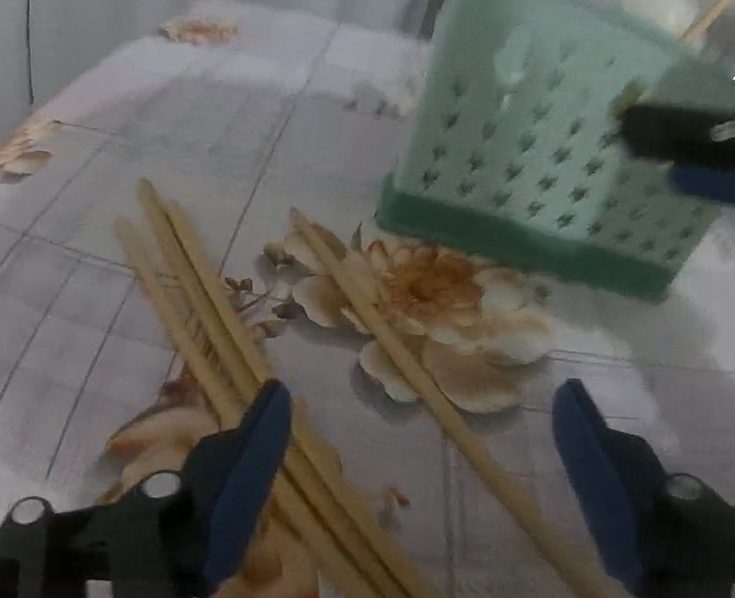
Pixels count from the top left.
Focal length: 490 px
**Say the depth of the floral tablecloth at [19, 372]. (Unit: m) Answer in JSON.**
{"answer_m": 0.141}

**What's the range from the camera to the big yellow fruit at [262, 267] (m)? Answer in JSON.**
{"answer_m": null}

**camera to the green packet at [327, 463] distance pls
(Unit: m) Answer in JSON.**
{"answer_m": null}

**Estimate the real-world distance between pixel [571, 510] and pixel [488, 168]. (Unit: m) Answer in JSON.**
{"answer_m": 0.153}

